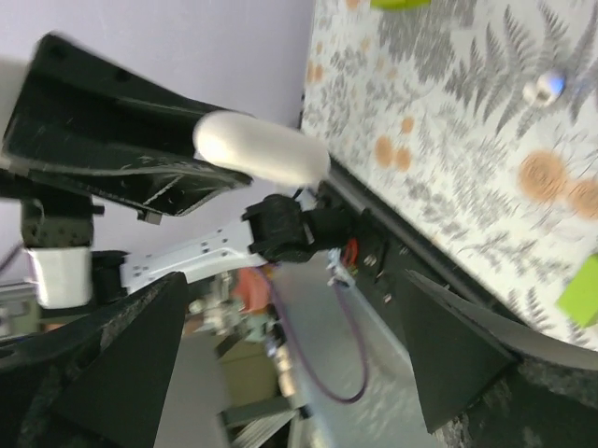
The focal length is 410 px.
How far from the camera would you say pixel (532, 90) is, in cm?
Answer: approximately 31.0 cm
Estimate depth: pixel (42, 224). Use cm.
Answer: approximately 33.0 cm
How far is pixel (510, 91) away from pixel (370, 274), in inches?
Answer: approximately 11.5 in
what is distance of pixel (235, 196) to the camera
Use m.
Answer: approximately 0.861 m
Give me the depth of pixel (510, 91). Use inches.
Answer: approximately 13.1 in
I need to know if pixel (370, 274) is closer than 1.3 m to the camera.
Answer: yep
